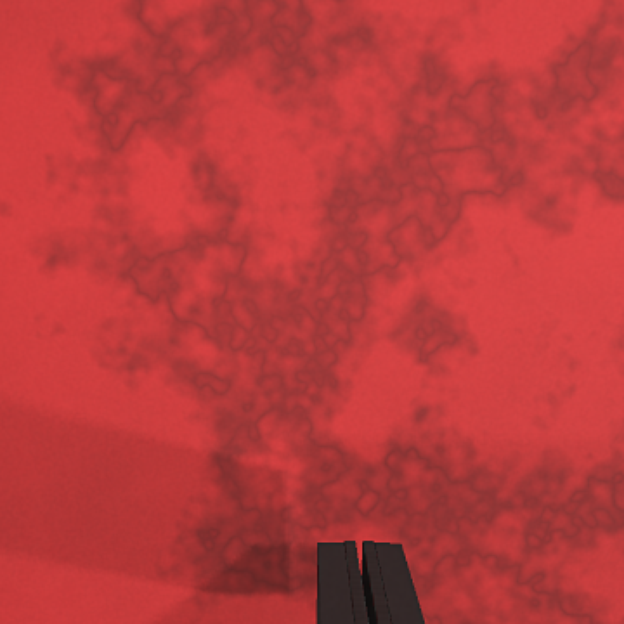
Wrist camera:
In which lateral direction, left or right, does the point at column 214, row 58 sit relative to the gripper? left
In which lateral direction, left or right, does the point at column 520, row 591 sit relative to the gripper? right
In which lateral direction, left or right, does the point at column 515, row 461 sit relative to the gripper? right
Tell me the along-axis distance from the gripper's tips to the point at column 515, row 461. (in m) about 0.016 metres
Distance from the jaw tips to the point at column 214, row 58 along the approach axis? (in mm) about 20 millimetres
